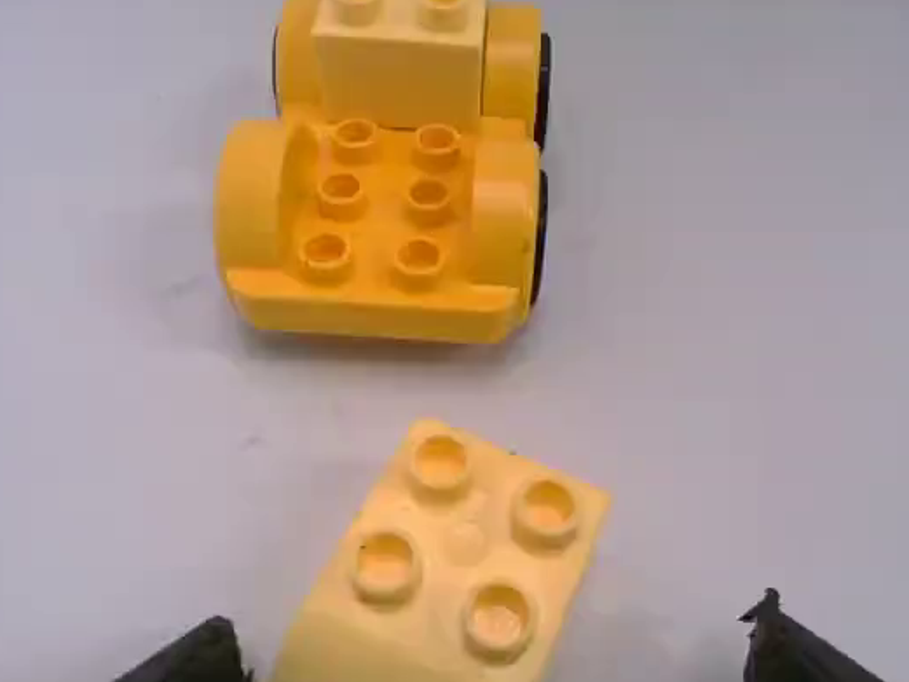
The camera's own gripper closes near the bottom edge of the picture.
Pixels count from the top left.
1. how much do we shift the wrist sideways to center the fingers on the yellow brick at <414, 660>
1.0 centimetres left.
